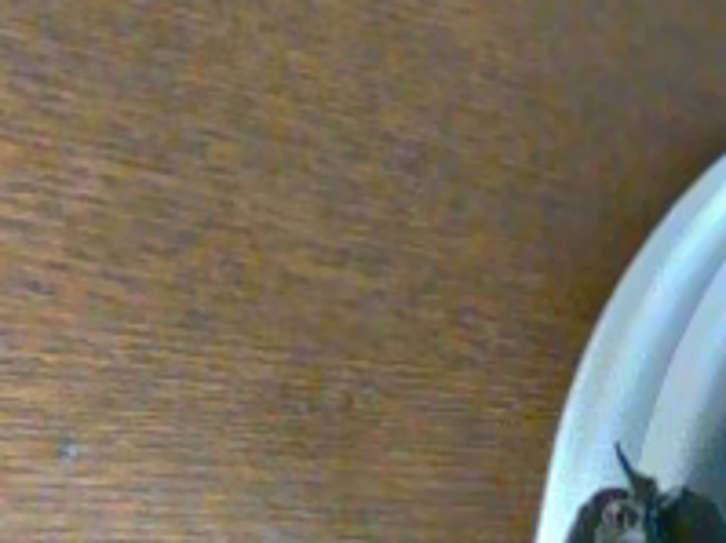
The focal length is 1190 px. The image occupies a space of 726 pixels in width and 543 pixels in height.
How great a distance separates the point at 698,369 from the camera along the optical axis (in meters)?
0.158

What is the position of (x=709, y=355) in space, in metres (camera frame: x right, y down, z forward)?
(0.047, 0.012, 0.158)

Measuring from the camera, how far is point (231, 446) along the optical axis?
0.564ft

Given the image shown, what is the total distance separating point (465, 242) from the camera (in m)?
0.180

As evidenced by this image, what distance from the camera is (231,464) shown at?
0.172 m

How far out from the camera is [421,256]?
179 mm

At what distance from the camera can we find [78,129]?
0.545ft

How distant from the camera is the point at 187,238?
0.558 ft

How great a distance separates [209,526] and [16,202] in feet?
0.161

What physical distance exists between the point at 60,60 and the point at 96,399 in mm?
44

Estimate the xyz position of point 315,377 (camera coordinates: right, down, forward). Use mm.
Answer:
(-6, 14, 175)

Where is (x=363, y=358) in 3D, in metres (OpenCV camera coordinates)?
(0.001, 0.012, 0.177)

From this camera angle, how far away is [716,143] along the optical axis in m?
0.192

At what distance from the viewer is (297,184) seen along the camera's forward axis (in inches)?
6.83

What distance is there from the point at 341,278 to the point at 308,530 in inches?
1.36
